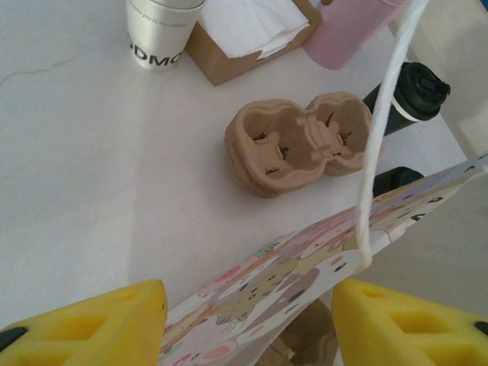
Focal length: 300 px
What is the lateral distance, with direction, from the gripper tips to the white cup? Round it. Tell me briefly.
Answer:
4 inches left or so.
remaining TCP advance to the brown cardboard box located at [219, 68]? Round it. Tell me briefly.
Answer:
Looks like 13 inches.
In the wrist cam, what up/down offset separates the end effector's pointing axis from the white cup? Round it. Tell me briefly.
Answer:
3 inches up.
Along the approach direction, how far is the white cup past the fingertips? Round it. Tell me briefly.
Answer:
About 11 inches.
right shift needed to reach the brown cardboard box located at [219, 68]?
Answer:
No.
